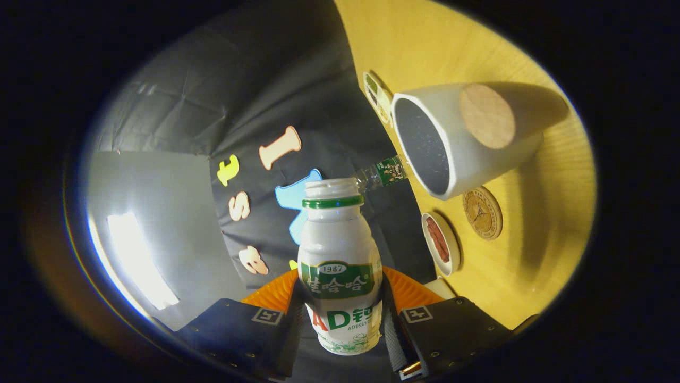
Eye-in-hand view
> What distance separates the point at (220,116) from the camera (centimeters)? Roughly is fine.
75 centimeters
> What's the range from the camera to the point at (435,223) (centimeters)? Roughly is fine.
29 centimeters
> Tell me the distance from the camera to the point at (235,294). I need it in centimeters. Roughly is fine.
109 centimeters
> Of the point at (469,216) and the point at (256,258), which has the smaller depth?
the point at (469,216)
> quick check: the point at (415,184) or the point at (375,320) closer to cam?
the point at (375,320)
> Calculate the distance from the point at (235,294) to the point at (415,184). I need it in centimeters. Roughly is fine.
167 centimeters
